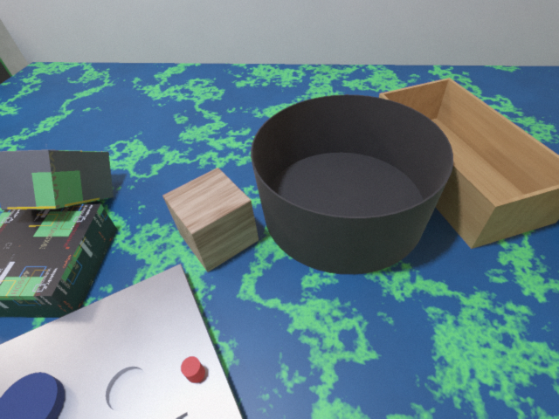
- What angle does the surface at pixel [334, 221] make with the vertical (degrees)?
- approx. 1 deg
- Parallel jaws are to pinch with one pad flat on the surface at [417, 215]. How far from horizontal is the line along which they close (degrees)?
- approx. 3 deg
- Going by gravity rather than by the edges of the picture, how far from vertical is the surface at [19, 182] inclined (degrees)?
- approx. 39 deg
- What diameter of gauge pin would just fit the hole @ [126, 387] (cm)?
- approx. 3 cm
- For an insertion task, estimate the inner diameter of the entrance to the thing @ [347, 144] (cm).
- approx. 16 cm
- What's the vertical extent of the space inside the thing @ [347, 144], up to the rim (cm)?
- approx. 7 cm
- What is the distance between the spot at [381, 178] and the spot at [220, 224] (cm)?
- approx. 17 cm
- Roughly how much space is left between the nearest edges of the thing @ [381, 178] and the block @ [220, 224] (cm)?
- approx. 1 cm
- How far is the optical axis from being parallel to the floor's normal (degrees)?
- approx. 43 deg
